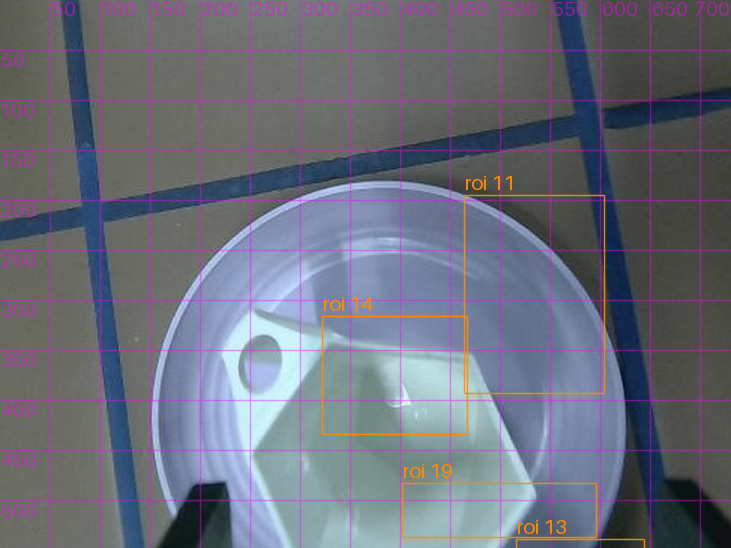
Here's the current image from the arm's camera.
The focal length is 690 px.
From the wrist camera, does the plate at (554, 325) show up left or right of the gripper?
right
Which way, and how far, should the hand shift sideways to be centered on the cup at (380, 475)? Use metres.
0.02 meters left
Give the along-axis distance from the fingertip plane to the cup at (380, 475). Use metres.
0.14 meters
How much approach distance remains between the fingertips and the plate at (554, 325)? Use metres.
0.14 meters
